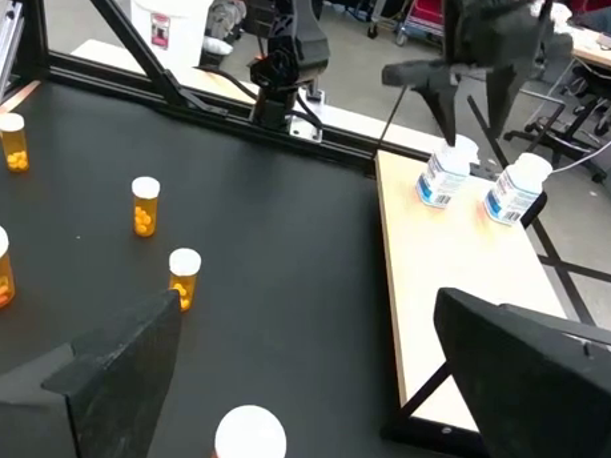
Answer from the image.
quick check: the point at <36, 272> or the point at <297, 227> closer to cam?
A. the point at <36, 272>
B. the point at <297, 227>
A.
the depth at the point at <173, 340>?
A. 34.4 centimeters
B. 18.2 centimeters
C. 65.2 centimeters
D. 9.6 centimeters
D.
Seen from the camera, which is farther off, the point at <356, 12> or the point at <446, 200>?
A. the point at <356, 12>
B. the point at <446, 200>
A.
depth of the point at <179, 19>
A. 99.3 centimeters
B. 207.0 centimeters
B.
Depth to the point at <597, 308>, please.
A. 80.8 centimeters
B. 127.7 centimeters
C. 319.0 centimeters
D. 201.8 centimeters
D.
